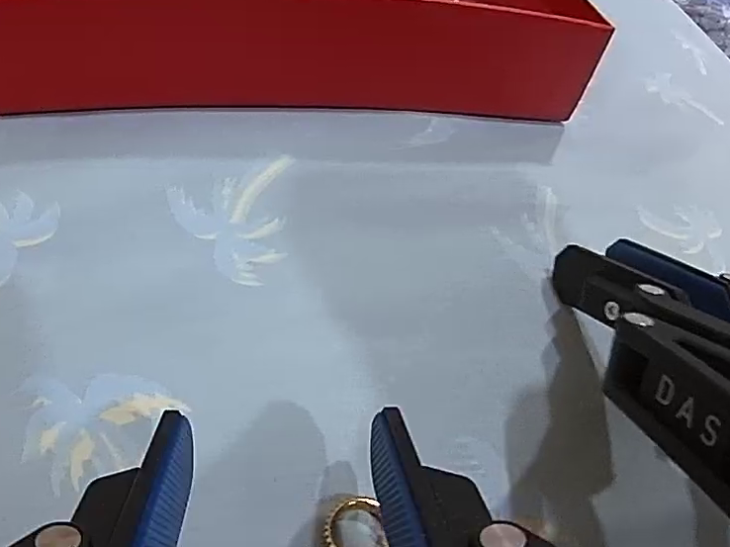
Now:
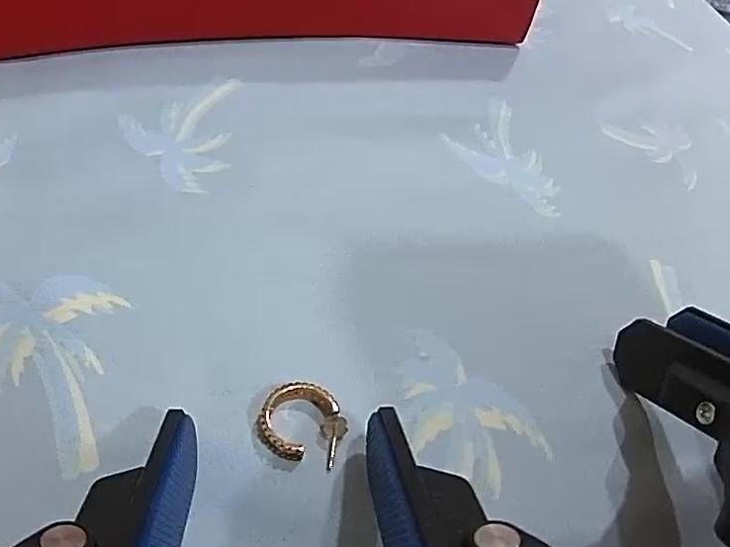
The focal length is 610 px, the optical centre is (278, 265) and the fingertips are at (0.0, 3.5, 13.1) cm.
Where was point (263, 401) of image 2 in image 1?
[327, 511]
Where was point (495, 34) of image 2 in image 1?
[542, 112]
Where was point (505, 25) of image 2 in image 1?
[554, 104]
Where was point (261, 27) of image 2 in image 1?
[313, 97]
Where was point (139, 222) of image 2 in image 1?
[195, 316]
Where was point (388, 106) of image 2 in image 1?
[439, 193]
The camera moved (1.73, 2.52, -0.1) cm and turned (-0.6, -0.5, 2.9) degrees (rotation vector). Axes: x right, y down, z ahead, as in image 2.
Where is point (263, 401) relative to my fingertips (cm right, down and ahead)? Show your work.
In image 1: (327, 511)
Lens distortion: too large to triangulate
Depth by eye ≈ 13.5 cm
Right of the camera = (x - centre x) * depth / focal length = (263 - 278) * 13.5 / 610 = -0.3 cm
Down from the camera = (y - centre y) * depth / focal length = (401 - 265) * 13.5 / 610 = 3.0 cm
From the fingertips = (right, down, depth) - fingertips = (-0.3, 3.0, 13.5) - (0.0, 3.5, 13.1) = (-0.3, -0.5, 0.4) cm
Would closing now pinch that exact spot? maybe
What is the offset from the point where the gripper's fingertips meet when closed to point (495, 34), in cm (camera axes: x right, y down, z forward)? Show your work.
In image 1: (542, 112)
Lens distortion: too large to triangulate
Depth by eye ≈ 23.1 cm
Right of the camera ≈ 9.1 cm
Down from the camera ≈ -9.7 cm
From the fingertips = (right, down, depth) - fingertips = (9.1, -9.7, 23.1) - (0.0, 3.5, 13.1) = (9.1, -13.2, 10.0) cm
Would closing now pinch that exact spot? no
